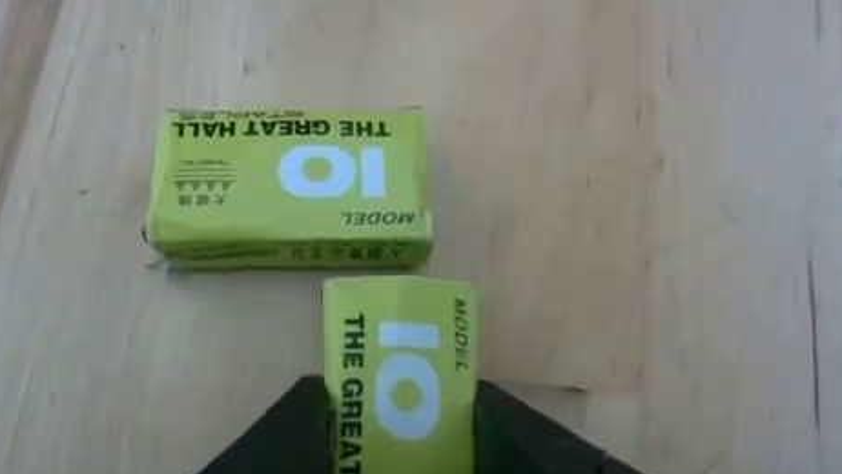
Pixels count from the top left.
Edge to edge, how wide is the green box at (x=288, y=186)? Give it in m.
0.027m
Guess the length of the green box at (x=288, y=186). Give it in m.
0.046m
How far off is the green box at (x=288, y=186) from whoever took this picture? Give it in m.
0.099m
